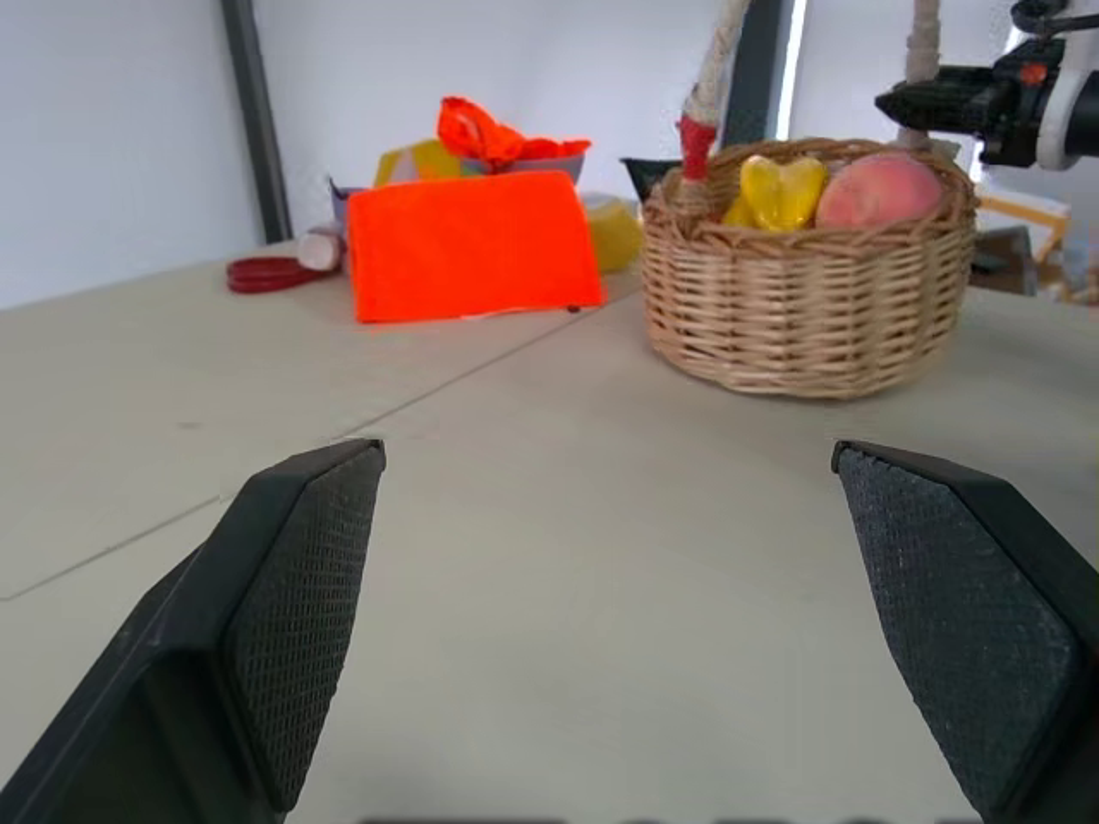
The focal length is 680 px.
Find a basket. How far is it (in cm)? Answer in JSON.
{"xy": [811, 313], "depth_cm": 35.1}
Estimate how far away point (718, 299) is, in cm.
37.4
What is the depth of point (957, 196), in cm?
36.3
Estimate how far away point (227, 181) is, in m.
0.890
